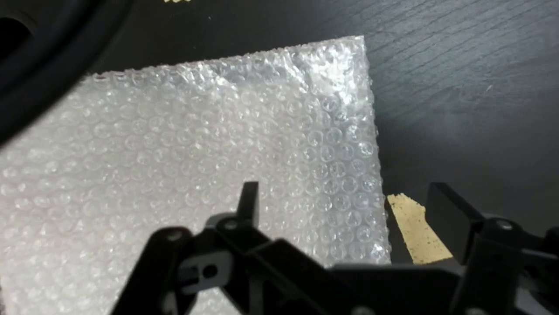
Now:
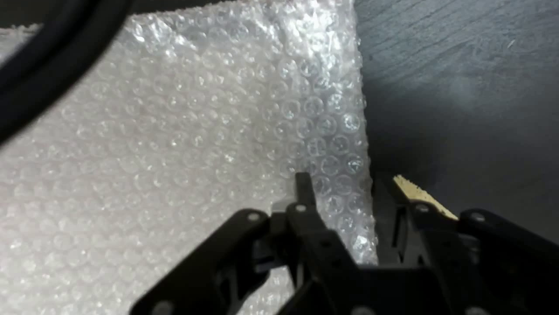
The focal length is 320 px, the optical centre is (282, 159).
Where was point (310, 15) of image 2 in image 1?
[330, 62]
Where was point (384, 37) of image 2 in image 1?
[388, 82]
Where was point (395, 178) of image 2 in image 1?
[399, 196]
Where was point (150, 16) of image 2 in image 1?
[199, 64]
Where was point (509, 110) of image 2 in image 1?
[489, 140]
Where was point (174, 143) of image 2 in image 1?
[217, 167]
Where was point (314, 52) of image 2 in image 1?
[334, 92]
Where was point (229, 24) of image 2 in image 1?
[264, 69]
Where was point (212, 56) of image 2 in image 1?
[249, 95]
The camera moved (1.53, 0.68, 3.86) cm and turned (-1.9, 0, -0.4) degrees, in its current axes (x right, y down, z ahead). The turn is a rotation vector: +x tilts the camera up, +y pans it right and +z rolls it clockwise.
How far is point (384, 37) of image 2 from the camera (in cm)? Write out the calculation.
Match in image 1: (388, 82)
Lens distortion: small
Without the rotation = (388, 82) rotated by (1.9, 0, 0.4) degrees = (389, 71)
Disparity in y = 71 - 37 = 34 px
Pixels from centre = 71 - 159 = -88 px
Depth = (focal length · move down - pixels from centre · move ahead) / disparity = (320 · 0.68 - (-88) · 3.86) / 34 = (217.6 - (-339.68)) / 34 = 557.28 / 34 = 16.4 cm
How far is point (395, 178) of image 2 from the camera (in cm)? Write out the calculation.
Match in image 1: (399, 196)
Lens distortion: small
Without the rotation = (399, 196) rotated by (1.9, 0, 0.4) degrees = (398, 186)
Disparity in y = 186 - 178 = 8 px, too small to triangulate
Estimated depth ≈ 17.4 cm
